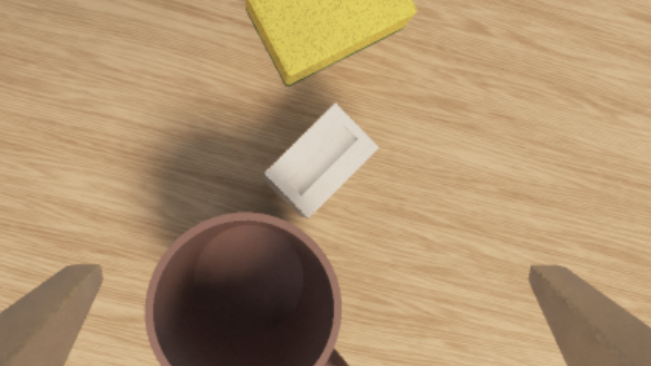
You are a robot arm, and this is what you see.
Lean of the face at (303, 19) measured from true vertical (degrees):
90 degrees
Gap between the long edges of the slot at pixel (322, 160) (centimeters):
1.3 cm
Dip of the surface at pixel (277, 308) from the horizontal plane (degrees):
0 degrees
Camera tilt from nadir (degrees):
7 degrees
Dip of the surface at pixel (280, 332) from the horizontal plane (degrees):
84 degrees
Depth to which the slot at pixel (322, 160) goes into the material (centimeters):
0.5 cm
